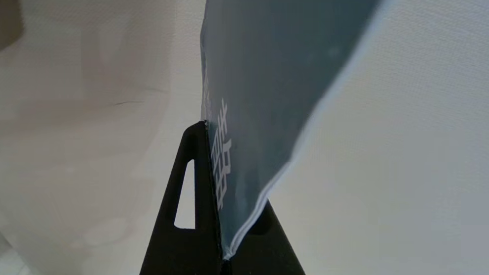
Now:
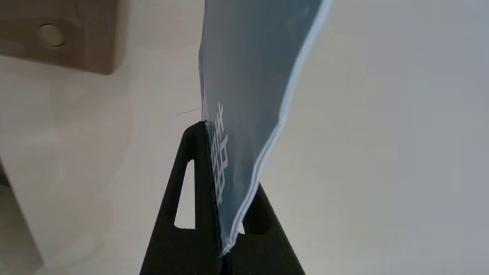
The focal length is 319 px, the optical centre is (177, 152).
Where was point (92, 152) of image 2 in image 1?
[18, 141]
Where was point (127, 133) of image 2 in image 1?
[50, 125]
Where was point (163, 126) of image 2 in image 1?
[86, 120]
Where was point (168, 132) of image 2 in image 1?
[94, 128]
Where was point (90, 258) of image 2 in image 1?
[51, 245]
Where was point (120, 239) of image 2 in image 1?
[74, 230]
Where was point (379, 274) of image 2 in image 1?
out of view
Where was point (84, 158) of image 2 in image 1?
[13, 146]
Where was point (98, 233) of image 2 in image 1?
[51, 223]
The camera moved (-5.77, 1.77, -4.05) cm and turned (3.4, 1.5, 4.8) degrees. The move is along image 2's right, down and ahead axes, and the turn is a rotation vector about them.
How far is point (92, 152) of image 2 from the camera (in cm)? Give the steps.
Match in image 1: (18, 141)
Lens distortion: small
With the camera's turn undone = (18, 141) rotated by (-3.4, -1.5, -4.8) degrees = (8, 174)
Shift in x = 8 − 92 = -84 px
Pixels from centre = 8 − 177 = -169 px
Depth = (focal length × move right − pixels from centre × move ahead) / shift = (319 × (-5.77) − (-169) × (-4.05)) / (-84) = (-1840.63 − 684.45) / (-84) = -2525.08 / (-84) = 30.1 cm
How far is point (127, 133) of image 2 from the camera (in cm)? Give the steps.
Match in image 1: (50, 125)
Lens distortion: small
With the camera's turn undone = (50, 125) rotated by (-3.4, -1.5, -4.8) degrees = (39, 155)
Shift in x = 39 − 127 = -88 px
Pixels from centre = 39 − 177 = -138 px
Depth = (focal length × move right − pixels from centre × move ahead) / shift = (319 × (-5.77) − (-138) × (-4.05)) / (-88) = (-1840.63 − 558.9) / (-88) = -2399.53 / (-88) = 27.3 cm
